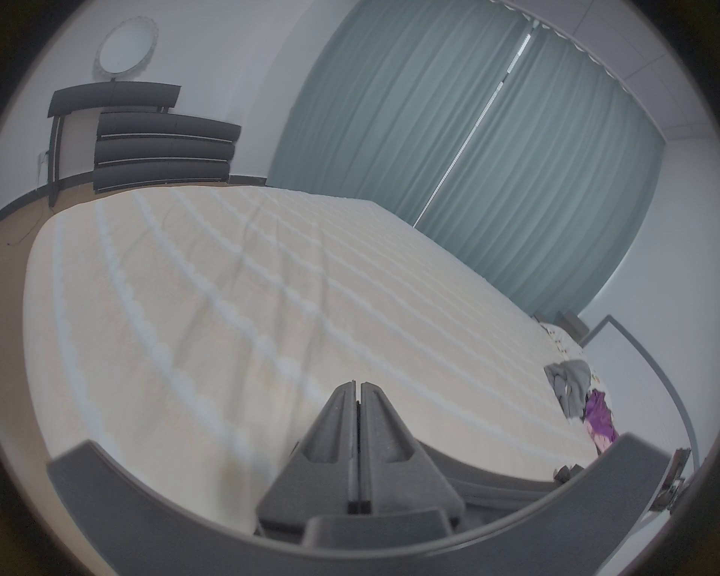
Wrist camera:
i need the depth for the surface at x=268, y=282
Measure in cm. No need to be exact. 23 centimeters
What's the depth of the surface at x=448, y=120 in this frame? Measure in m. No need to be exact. 1.06 meters
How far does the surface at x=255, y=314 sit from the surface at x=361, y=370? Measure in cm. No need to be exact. 13 centimeters
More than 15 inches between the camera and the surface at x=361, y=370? no
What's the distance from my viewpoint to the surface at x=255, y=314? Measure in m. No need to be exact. 0.19 meters
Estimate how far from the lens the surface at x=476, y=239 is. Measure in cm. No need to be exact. 129 centimeters
